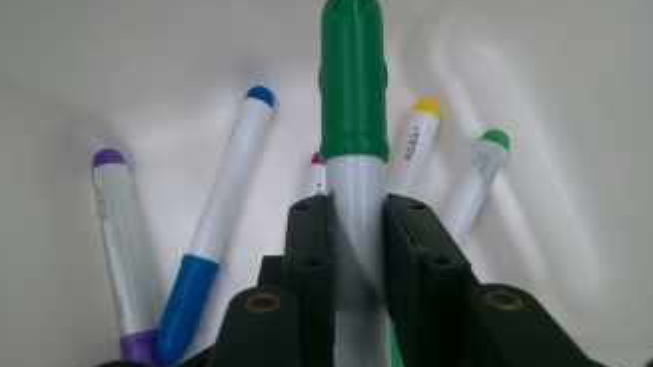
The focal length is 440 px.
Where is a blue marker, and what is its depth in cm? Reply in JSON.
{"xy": [200, 262], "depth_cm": 19.1}
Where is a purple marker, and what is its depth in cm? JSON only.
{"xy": [112, 184], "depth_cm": 20.3}
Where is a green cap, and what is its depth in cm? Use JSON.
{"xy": [352, 70], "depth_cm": 10.3}
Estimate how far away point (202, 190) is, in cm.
21.5
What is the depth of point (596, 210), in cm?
20.3
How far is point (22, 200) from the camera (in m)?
0.167
